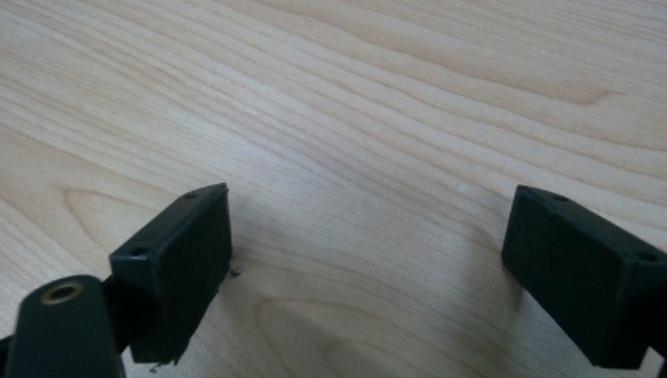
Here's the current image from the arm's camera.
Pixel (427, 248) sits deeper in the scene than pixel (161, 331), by 4.1 centimetres.
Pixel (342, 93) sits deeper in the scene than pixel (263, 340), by 3.8 centimetres.
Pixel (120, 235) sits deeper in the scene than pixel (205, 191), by 2.1 centimetres.
